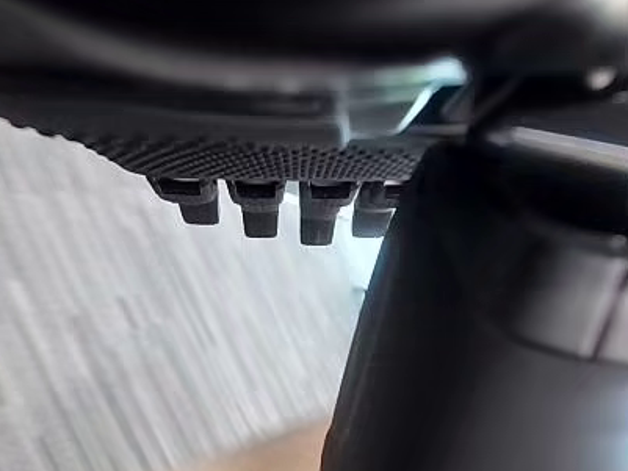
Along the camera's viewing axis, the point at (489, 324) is 4.5cm out.
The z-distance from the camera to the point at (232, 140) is 6.1cm.
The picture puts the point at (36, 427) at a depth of 85.6cm.
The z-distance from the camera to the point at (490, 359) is 4.5cm.
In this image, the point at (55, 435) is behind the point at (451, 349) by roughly 83.8cm.
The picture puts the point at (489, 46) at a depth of 4.5cm.
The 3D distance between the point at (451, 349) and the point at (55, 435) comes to 107.2cm.
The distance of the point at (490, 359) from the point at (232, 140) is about 4.0cm.
